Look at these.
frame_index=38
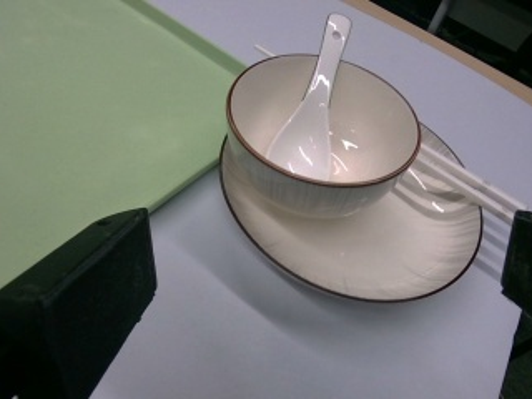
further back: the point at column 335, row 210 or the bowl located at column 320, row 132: The bowl located at column 320, row 132
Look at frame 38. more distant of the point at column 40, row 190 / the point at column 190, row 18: The point at column 190, row 18
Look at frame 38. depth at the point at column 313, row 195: 0.182 meters
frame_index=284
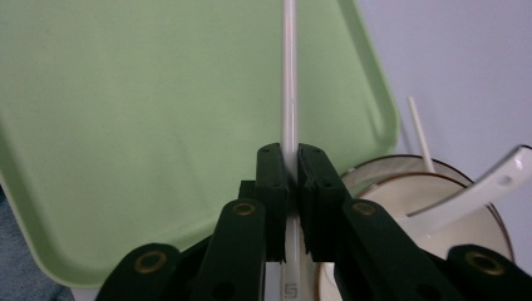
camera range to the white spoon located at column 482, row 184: 0.143 meters
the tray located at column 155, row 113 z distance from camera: 0.191 meters
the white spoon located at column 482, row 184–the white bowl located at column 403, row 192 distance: 0.039 meters
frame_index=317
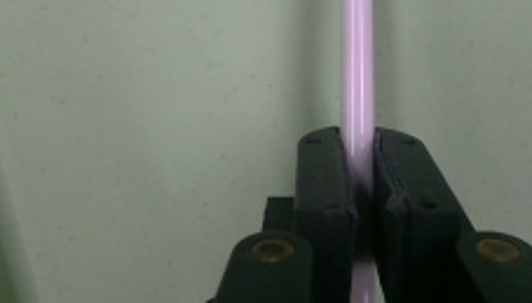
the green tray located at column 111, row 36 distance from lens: 0.126 meters
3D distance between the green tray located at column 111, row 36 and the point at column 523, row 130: 0.102 meters
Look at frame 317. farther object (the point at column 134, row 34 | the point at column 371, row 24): The point at column 134, row 34
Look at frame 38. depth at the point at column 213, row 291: 0.209 meters
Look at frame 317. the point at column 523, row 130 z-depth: 0.118 meters
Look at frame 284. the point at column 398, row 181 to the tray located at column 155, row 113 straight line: 0.160 meters
